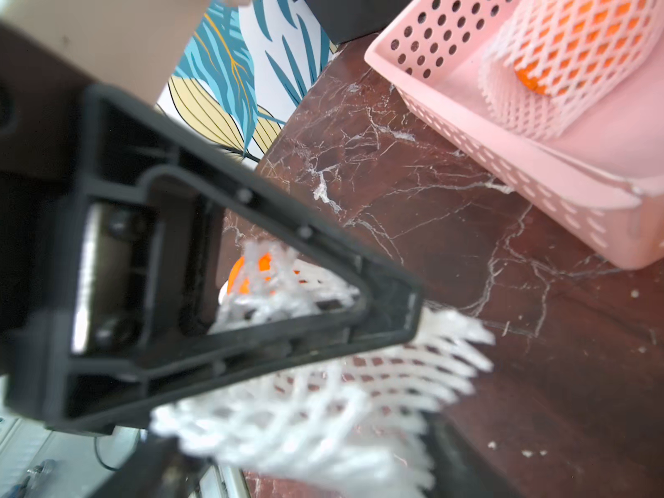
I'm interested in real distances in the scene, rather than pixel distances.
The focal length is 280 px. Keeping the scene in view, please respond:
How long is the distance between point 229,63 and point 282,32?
12.6cm

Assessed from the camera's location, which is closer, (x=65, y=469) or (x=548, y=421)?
(x=548, y=421)

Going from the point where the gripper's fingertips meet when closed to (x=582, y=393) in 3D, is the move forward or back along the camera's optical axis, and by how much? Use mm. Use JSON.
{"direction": "forward", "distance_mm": 60}

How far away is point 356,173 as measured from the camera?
33.8cm

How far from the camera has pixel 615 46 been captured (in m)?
0.184

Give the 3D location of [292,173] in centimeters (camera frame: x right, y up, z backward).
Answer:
(-6.4, 11.0, -43.1)

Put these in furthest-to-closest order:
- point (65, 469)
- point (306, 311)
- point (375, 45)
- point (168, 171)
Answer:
1. point (65, 469)
2. point (375, 45)
3. point (306, 311)
4. point (168, 171)

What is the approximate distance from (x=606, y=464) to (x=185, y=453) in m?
0.180

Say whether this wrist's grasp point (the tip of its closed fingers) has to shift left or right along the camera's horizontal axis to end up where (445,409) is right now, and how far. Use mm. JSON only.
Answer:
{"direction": "right", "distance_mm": 79}

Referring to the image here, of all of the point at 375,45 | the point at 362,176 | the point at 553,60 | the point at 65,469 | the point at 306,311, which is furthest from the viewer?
the point at 65,469

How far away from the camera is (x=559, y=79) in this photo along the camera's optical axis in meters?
0.184

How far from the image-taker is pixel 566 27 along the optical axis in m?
0.180

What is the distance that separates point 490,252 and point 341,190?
178 millimetres

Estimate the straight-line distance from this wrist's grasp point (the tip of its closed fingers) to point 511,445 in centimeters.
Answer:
13.1

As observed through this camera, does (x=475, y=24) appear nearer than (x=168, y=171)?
No

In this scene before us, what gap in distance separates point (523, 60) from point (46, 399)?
0.257 m

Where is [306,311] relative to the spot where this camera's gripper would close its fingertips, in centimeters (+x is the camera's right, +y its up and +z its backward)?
(0.4, 3.5, 2.3)

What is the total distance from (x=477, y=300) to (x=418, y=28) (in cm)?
24.1

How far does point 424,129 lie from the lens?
0.999 feet

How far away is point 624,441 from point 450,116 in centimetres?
16.8

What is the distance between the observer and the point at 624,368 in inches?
5.99

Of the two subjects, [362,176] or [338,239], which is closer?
[338,239]

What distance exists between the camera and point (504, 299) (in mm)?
193

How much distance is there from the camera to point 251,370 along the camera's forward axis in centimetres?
6.3

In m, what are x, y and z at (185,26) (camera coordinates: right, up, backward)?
(-0.048, 0.068, -0.086)

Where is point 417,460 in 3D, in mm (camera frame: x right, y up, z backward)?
(19, -46, -69)

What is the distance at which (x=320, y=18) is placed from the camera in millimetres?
500
